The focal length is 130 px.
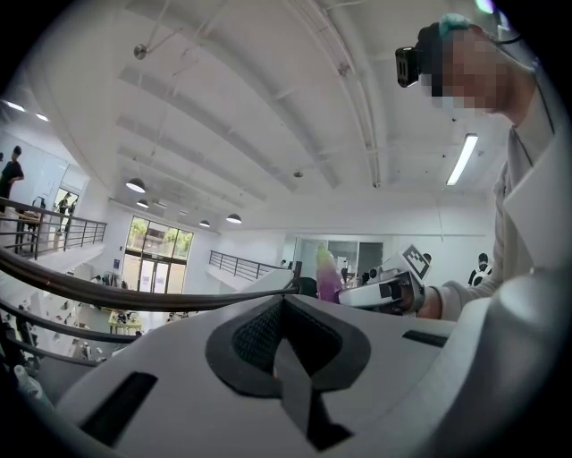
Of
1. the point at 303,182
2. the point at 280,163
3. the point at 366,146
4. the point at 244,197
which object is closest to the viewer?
the point at 366,146

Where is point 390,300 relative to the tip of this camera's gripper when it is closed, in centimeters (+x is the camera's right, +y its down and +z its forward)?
(13.5, 4.6, 3.0)

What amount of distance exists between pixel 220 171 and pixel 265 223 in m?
2.58

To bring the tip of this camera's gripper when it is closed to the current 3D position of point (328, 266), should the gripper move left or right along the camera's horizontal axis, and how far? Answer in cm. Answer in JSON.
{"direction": "right", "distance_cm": 6.4}

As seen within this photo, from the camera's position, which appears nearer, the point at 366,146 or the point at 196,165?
the point at 366,146

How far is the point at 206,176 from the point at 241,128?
105.90 inches

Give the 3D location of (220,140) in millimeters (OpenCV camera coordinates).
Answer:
(-1660, -2235, 2979)

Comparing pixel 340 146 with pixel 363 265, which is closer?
pixel 340 146

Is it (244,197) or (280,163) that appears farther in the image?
(244,197)

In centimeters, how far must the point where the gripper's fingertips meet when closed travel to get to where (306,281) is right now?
111.7

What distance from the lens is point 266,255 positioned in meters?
5.14

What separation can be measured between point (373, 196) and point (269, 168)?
301.8cm

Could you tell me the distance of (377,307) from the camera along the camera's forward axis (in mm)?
146

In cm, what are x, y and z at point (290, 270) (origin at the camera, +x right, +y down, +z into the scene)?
(18.3, 131.4, 384.7)

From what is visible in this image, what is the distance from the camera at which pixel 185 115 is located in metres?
2.15

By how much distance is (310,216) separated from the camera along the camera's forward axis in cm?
421.9

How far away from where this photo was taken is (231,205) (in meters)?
6.17

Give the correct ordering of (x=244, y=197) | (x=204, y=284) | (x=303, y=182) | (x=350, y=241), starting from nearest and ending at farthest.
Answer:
(x=303, y=182) < (x=350, y=241) < (x=244, y=197) < (x=204, y=284)

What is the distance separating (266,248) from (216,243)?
3.92 metres

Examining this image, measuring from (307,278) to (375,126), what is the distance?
8.077ft

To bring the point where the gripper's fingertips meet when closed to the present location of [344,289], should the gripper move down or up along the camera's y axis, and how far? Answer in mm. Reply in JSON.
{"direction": "down", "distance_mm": 36}

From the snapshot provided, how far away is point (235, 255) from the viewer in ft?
20.25

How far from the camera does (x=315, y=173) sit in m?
3.60

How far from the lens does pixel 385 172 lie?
2542mm

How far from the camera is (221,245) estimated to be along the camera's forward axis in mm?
7079

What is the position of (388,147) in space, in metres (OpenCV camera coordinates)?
(1.943, -1.472, 1.908)

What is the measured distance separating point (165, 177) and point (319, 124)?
5892 millimetres
